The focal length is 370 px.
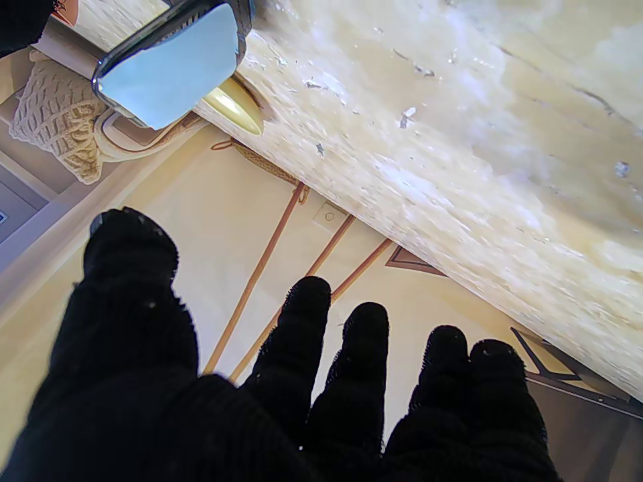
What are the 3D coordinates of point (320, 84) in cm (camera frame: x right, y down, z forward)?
(0.0, -9.1, 21.4)

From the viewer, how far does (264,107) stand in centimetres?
33.4

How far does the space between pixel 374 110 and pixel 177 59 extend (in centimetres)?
10.0

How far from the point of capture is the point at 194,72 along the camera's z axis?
169 millimetres

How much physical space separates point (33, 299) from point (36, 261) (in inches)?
2.37

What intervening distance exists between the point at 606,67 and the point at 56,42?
0.898 m

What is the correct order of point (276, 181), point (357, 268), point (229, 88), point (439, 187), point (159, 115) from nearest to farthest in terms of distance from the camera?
point (159, 115) < point (439, 187) < point (229, 88) < point (357, 268) < point (276, 181)

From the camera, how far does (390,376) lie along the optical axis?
20.46 inches

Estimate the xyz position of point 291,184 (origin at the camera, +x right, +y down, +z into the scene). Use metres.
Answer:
(-0.052, -0.097, 0.632)

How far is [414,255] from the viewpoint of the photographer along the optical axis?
0.549 m

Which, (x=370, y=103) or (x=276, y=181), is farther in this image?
(x=276, y=181)

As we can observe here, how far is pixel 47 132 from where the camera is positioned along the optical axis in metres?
0.636

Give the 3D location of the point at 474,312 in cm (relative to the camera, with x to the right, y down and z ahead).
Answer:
(21.7, 10.1, 51.3)

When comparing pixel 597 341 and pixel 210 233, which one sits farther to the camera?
pixel 210 233

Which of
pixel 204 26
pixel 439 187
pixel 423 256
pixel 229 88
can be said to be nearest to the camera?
pixel 204 26

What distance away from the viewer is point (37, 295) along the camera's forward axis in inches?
22.26

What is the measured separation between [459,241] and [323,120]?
159mm

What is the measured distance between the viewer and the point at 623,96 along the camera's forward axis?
0.098 metres

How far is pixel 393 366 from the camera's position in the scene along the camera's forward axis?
52.2cm

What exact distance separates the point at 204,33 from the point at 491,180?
0.150 metres

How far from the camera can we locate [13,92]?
654mm

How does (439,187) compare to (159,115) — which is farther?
(439,187)

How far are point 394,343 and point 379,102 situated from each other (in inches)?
16.21
